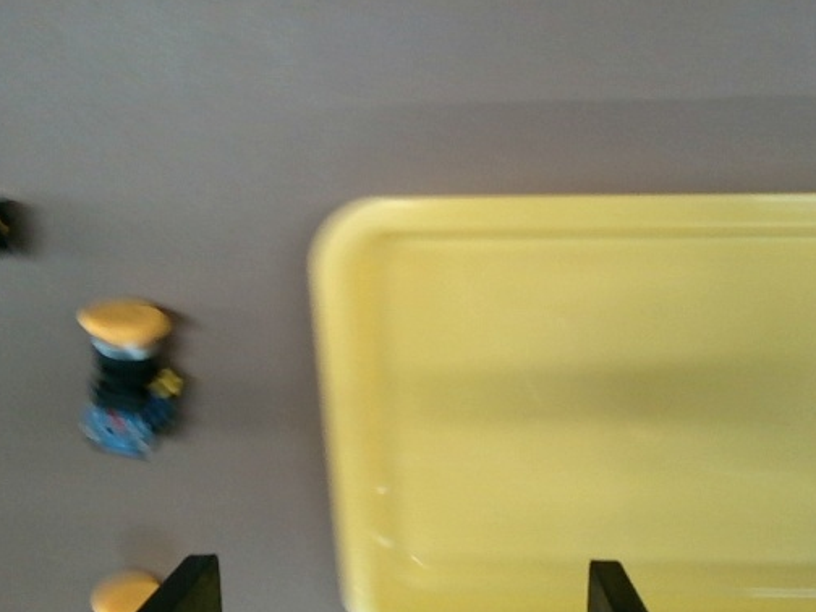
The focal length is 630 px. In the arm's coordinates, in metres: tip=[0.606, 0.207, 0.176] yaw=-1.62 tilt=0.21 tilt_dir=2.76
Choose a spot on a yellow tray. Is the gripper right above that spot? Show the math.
Yellow tray: at (643, 425)
Where the gripper would land: (451, 356)
Error right in the picture ≈ 0.103 m
Error up in the picture ≈ -0.038 m
Picture right, in the arm's axes = (cos(yaw), sin(yaw)) = (cos(-1.62), sin(-1.62)) = (-0.049, -0.999)
Picture up, in the arm's axes = (-sin(yaw), cos(yaw)) = (0.999, -0.049)
Move = error right × picture right + error up × picture up = 0.103 × (-0.049, -0.999) + (-0.038) × (0.999, -0.049) = (-0.043, -0.101) m
New position = tip + move = (0.606, 0.207) + (-0.043, -0.101) = (0.563, 0.106) m
Length of the move = √((-0.043)² + (-0.101)²) = 0.110 m
Lined up (within 0.02 m)? 0.110 ≥ 0.02, so no
